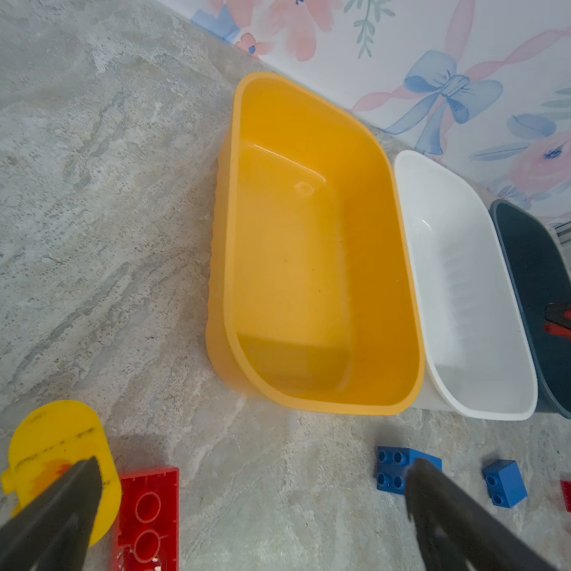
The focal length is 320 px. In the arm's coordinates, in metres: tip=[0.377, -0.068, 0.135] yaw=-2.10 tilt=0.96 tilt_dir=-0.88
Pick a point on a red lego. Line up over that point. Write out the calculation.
Red lego: pixel (150, 500)
Where the gripper would land: (159, 459)
Gap right in the image ≈ -0.007 m
Gap up in the image ≈ -0.017 m
Image right, in the arm's axes = (cos(yaw), sin(yaw)) = (cos(-2.10), sin(-2.10)) = (-0.505, -0.863)
Image up, in the arm's axes = (-sin(yaw), cos(yaw)) = (0.863, -0.505)
Move = gap right * image right + gap up * image up = -0.007 * (-0.505, -0.863) + (-0.017) * (0.863, -0.505) = (-0.011, 0.015) m
New position = tip + move = (0.377, -0.068) + (-0.011, 0.015) = (0.366, -0.053) m
Distance to move = sqrt((-0.011)^2 + 0.015^2) = 0.019 m
Lined up already (within 0.02 m)? 0.019 < 0.02, so yes
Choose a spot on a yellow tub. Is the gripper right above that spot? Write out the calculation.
Yellow tub: pixel (312, 328)
Where the gripper would land: (159, 459)
Gap right in the image ≈ 0.119 m
Gap up in the image ≈ 0.094 m
Image right, in the arm's axes = (cos(yaw), sin(yaw)) = (cos(-2.10), sin(-2.10)) = (-0.505, -0.863)
Image up, in the arm's axes = (-sin(yaw), cos(yaw)) = (0.863, -0.505)
Move = gap right * image right + gap up * image up = 0.119 * (-0.505, -0.863) + 0.094 * (0.863, -0.505) = (0.021, -0.150) m
New position = tip + move = (0.377, -0.068) + (0.021, -0.150) = (0.398, -0.218) m
Distance to move = sqrt(0.021^2 + (-0.150)^2) = 0.151 m
Lined up (within 0.02 m)? 0.151 >= 0.02, so no
